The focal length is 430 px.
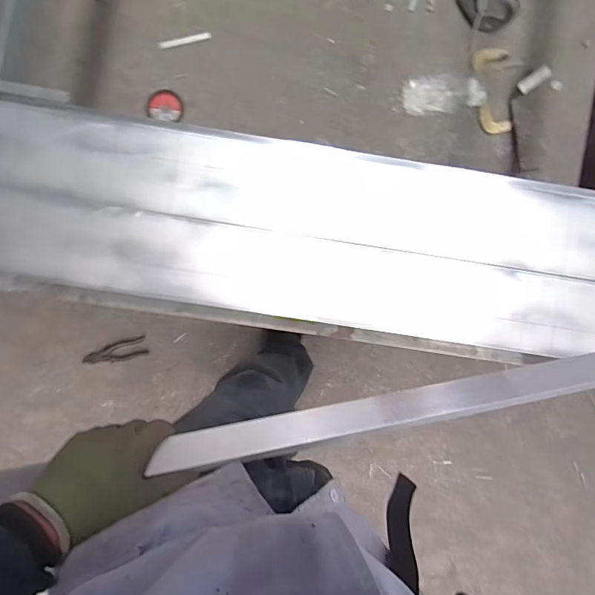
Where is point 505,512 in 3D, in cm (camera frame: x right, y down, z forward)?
(64.6, 66.7, 132.1)

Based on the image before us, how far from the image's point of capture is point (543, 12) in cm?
124.6

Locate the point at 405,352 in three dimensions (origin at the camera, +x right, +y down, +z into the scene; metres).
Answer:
(0.323, 0.165, 1.272)

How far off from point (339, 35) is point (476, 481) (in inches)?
55.57

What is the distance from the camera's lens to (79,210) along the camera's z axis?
2.521 feet

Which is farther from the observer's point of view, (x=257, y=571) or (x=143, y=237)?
(x=143, y=237)

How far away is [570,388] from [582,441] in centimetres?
101.6

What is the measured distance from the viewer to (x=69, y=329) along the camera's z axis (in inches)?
48.27

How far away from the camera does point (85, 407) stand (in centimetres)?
126.1

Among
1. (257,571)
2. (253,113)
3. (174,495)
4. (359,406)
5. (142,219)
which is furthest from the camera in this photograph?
(253,113)

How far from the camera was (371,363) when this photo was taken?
1276mm

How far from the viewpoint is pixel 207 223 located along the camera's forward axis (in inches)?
30.44

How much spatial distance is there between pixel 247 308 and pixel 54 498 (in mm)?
468

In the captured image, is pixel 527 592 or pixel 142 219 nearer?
pixel 142 219

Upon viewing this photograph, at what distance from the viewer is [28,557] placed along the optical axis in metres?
0.363

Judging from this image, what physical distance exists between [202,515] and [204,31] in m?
1.316

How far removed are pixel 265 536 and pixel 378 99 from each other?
1248mm

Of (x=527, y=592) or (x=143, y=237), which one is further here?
(x=527, y=592)

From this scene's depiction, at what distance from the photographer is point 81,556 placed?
1.270ft

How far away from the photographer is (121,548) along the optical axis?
0.374 meters

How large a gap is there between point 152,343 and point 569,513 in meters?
1.378

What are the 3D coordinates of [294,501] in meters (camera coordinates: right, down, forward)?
(-0.003, 0.222, 0.464)

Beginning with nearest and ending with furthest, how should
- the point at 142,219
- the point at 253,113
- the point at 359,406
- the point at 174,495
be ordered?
the point at 174,495, the point at 359,406, the point at 142,219, the point at 253,113
